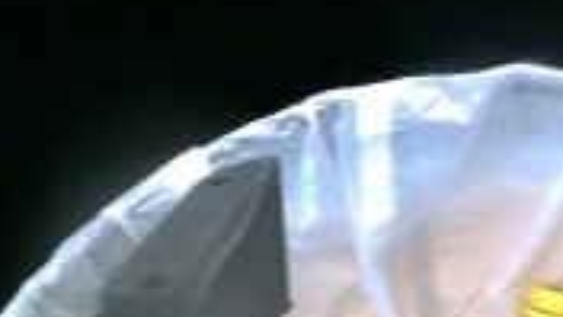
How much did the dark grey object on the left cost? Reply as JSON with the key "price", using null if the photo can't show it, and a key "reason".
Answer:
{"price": null, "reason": "The photo doesn't show what it cost."}
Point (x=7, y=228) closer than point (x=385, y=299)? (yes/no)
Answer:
No
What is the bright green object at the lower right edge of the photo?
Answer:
It's yellow, not green.
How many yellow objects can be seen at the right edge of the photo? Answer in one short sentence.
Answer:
There is one yellow object, partly in view.
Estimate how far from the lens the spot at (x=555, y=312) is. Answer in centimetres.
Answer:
26.0
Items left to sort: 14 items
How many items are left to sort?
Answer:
14 items
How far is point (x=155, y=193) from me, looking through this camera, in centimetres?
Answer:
24.4
